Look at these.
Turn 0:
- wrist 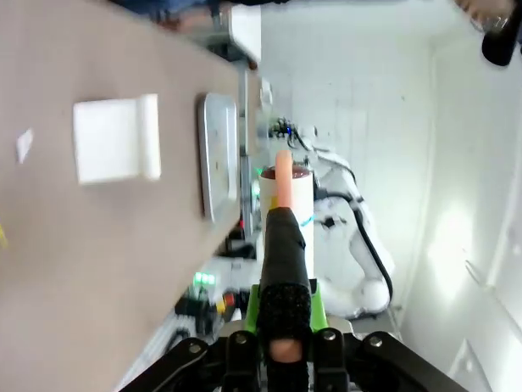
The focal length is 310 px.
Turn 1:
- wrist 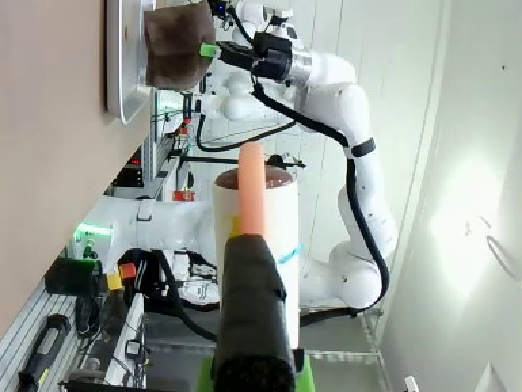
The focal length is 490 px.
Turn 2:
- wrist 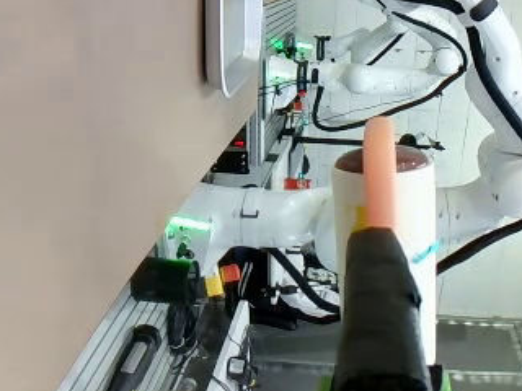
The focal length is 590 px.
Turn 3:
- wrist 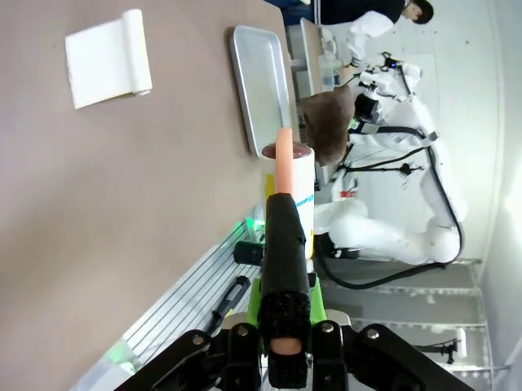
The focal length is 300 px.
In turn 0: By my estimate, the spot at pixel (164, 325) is 0.9 m from the camera.
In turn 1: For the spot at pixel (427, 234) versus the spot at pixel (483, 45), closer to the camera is the spot at pixel (483, 45).
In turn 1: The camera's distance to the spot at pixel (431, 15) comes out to 3.6 m.
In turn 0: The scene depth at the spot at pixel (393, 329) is 3.7 m.
